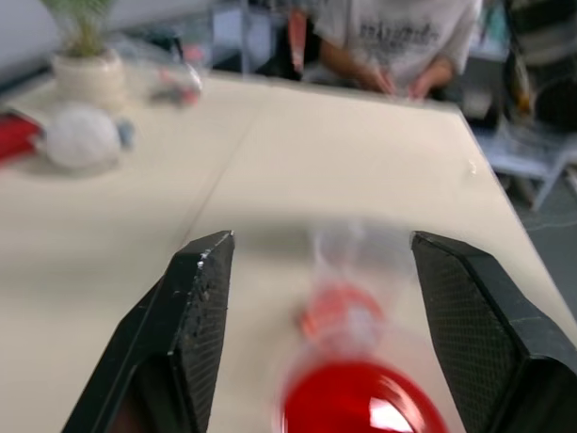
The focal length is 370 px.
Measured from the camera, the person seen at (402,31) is 111.7 centimeters away.
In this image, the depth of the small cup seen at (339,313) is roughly 30.3 centimeters.
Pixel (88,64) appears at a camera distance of 53.9 centimeters.
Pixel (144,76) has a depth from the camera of 65.7 centimeters.
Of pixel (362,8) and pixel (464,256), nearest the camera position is pixel (464,256).
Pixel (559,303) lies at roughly 36.8 centimeters from the camera.
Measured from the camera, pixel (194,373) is 6.5 centimeters away.
